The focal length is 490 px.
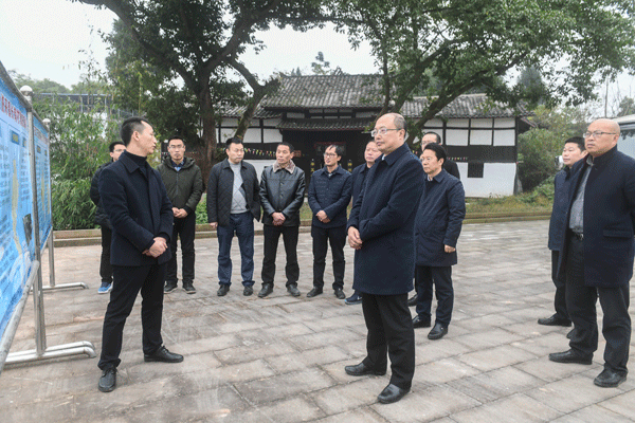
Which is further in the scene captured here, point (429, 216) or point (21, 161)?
point (429, 216)

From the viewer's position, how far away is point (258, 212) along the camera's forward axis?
5.88 metres

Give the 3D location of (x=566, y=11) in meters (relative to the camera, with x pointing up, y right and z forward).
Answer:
(5.13, 6.38, 12.41)

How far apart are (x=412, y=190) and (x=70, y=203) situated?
882 centimetres

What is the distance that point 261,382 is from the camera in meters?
3.24

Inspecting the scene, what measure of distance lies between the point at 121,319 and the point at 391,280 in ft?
5.98

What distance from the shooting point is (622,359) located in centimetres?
329

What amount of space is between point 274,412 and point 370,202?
1402 millimetres

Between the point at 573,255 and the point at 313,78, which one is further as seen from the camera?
the point at 313,78

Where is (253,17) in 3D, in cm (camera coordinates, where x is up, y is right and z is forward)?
(522, -172, 1304)

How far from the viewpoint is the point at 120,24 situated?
15680 mm

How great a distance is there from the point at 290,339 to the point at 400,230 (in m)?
1.62

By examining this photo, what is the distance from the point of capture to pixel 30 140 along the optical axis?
3.32m

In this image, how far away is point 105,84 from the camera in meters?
13.0

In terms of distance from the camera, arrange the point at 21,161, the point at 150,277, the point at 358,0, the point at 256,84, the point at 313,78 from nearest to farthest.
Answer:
the point at 21,161 < the point at 150,277 < the point at 358,0 < the point at 256,84 < the point at 313,78

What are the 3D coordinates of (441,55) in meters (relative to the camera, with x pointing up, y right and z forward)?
(4.53, 3.61, 14.09)

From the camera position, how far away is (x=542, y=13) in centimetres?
1135

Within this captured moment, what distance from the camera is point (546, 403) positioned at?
2984 mm

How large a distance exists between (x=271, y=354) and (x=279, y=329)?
2.07 feet

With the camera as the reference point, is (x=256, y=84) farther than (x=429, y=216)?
Yes

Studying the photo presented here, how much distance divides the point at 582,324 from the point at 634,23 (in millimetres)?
13448

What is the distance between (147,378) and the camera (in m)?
3.31

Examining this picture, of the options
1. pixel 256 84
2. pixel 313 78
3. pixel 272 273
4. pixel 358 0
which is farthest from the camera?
pixel 313 78
